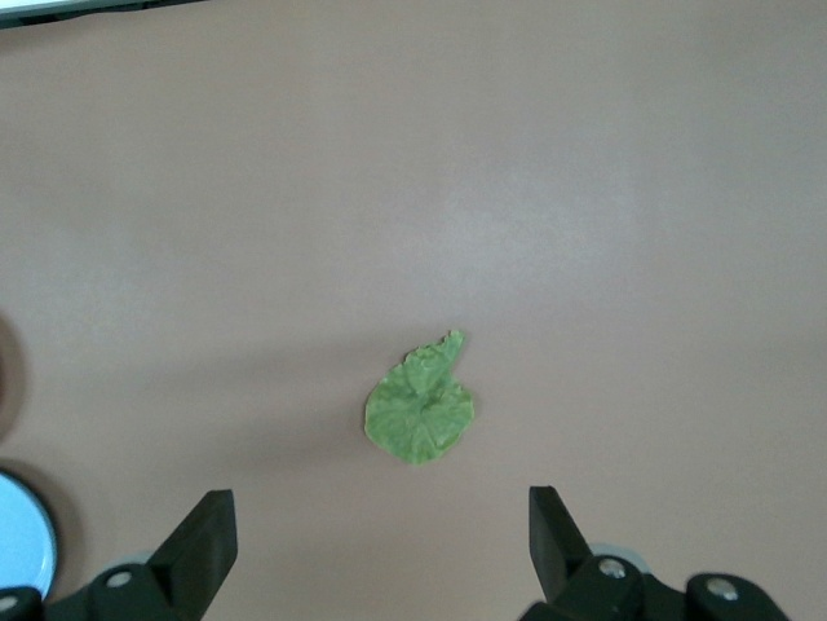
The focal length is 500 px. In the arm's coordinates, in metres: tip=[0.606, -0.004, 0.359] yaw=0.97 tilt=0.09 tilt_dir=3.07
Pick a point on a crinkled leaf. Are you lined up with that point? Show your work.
Crinkled leaf: at (420, 410)
Going straight down, the gripper lands at: (419, 356)
Error right in the picture ≈ 0.000 m
Error up in the picture ≈ -0.059 m
Picture right, in the arm's axes = (cos(yaw), sin(yaw)) = (cos(0.97), sin(0.97)) = (0.565, 0.825)
Picture up, in the arm's axes = (-sin(yaw), cos(yaw)) = (-0.825, 0.565)
Move = error right × picture right + error up × picture up = 0.000 × (0.565, 0.825) + (-0.059) × (-0.825, 0.565) = (0.049, -0.033) m
New position = tip + move = (0.606, -0.004) + (0.049, -0.033) = (0.655, -0.037) m
Distance to move = √(0.049² + (-0.033)²) = 0.059 m
Lined up (within 0.02 m)? 0.059 ≥ 0.02, so no
